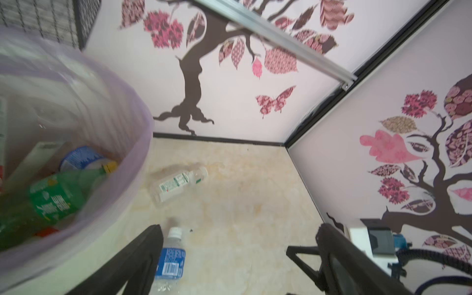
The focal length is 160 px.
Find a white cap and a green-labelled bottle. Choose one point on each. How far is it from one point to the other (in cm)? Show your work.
White cap: at (176, 230), depth ≈ 38.7 cm
Green-labelled bottle: at (64, 197), depth ≈ 21.9 cm
Difference in the image plane ≈ 15.3 cm
Depth difference = 38.7 - 21.9 = 16.8 cm
Straight-line distance = sqrt(difference in the image plane^2 + depth difference^2) = sqrt(15.3^2 + 16.8^2) = 22.7 cm
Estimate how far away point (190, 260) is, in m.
0.406
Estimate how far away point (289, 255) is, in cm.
28.8
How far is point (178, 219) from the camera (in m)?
0.445
